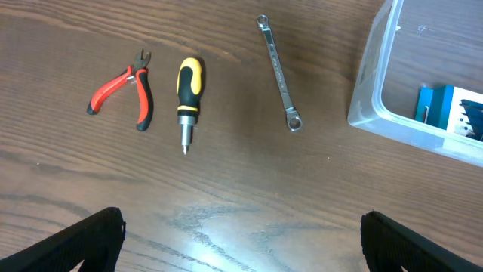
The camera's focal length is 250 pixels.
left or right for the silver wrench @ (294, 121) Should be right.
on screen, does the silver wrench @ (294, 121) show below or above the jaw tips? The silver wrench @ (294, 121) appears above the jaw tips in the image.
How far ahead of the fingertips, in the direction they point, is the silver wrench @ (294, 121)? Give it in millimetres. 222 mm along the approach axis.
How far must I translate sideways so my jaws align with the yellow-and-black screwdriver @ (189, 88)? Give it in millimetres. For the yellow-and-black screwdriver @ (189, 88): 66 mm to the left.
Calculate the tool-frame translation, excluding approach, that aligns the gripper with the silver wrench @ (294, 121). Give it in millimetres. The alignment correction needed for the silver wrench @ (294, 121) in the gripper frame is 66 mm to the right and 49 mm down.
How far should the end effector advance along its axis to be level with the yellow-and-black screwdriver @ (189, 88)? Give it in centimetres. Roughly 22.4 cm ahead of the tips.
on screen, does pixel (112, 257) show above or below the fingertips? In the 2D image, pixel (112, 257) is below the fingertips.
